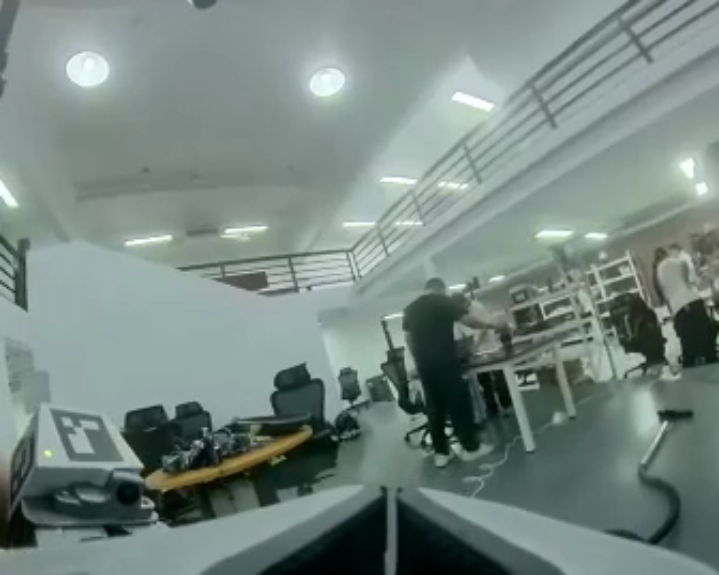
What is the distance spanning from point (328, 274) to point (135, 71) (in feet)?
16.25

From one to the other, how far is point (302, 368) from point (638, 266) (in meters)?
7.78

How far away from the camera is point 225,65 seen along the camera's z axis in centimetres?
408.6

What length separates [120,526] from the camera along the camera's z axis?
170mm

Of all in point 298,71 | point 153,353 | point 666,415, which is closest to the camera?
point 666,415

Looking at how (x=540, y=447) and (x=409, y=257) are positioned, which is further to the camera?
(x=409, y=257)

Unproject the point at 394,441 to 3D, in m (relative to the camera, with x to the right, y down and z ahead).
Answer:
(0.393, 1.806, 3.503)

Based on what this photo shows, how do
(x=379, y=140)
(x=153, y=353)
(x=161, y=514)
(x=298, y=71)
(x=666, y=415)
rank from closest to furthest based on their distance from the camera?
(x=666, y=415)
(x=161, y=514)
(x=153, y=353)
(x=298, y=71)
(x=379, y=140)

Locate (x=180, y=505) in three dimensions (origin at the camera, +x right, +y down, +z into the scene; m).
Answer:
(-1.425, 1.629, 2.023)

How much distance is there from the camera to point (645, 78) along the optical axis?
6.644ft

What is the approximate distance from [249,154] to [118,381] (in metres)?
4.58

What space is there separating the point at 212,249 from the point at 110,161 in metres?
4.03

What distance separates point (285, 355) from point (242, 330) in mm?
688

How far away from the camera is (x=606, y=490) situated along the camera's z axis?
1.13 meters

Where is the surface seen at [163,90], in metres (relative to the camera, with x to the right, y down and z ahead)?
(-2.892, -2.914, 4.125)

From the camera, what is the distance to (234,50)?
12.826 ft

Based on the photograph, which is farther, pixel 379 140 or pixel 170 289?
pixel 379 140

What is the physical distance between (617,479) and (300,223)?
28.958 ft

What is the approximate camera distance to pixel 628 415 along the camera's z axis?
1814mm

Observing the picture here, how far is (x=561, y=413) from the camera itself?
243.7 cm

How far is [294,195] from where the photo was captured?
301.19 inches

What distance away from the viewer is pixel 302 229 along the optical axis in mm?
9348

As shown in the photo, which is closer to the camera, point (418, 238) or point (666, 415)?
point (666, 415)
